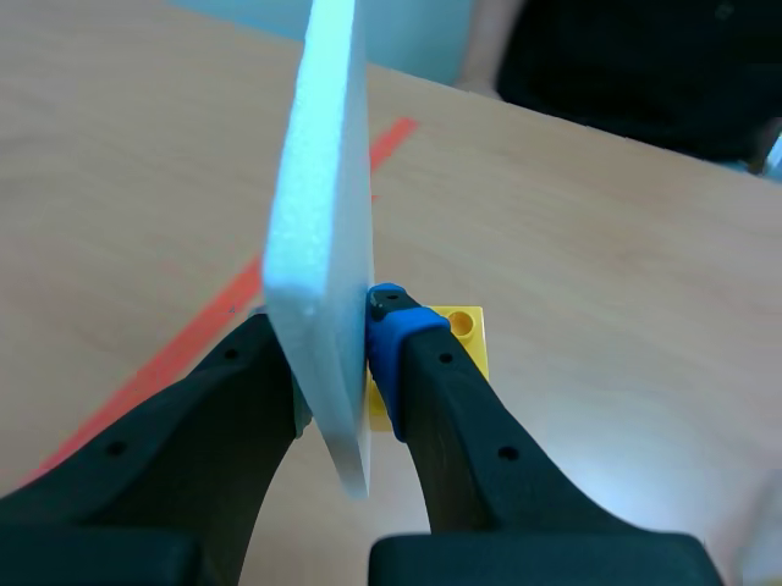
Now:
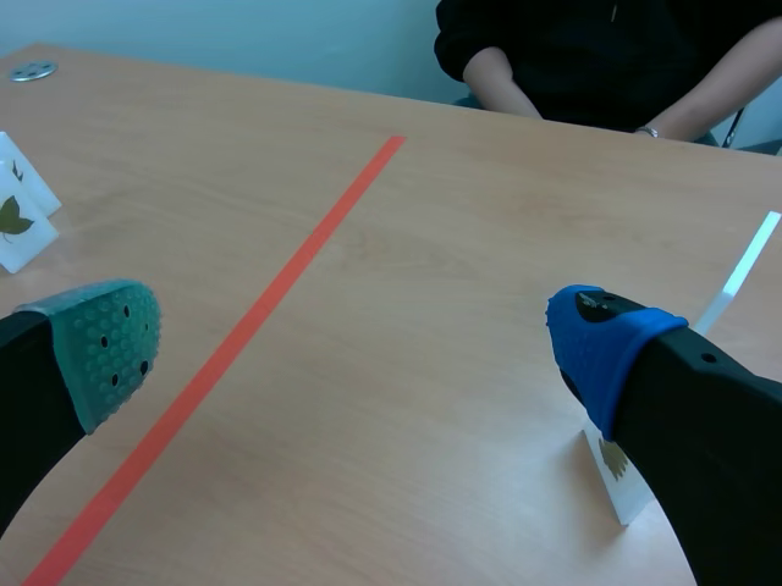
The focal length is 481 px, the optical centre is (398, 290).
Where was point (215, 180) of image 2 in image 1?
[164, 143]
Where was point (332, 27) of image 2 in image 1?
out of view
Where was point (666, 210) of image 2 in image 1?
[745, 254]
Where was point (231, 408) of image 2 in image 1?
hidden
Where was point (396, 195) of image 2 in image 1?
[405, 194]
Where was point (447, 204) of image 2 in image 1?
[472, 213]
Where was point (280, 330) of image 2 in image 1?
hidden
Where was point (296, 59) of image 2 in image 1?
[286, 25]
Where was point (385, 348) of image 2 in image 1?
hidden
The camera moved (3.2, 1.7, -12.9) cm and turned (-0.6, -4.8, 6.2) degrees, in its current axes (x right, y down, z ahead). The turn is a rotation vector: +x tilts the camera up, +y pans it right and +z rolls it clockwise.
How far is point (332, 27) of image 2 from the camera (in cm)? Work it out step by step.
In image 1: out of view, so can't triangulate
Depth: about 95.0 cm
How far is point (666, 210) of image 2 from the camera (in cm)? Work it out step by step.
In image 1: (745, 254)
Lens distortion: small
With the camera's turn undone = (745, 254) rotated by (0.6, 4.8, -6.2) degrees = (804, 204)
Parallax in x = 804 - 666 = 138 px
Pixels from centre = 804 - 398 = 406 px
Depth = (focal length * move right - pixels from centre * move ahead) / parallax = (481 * 3.2 - 406 * (-12.9)) / 138 = (1539.2 - (-5237.4)) / 138 = 6776.6 / 138 = 49.1 cm
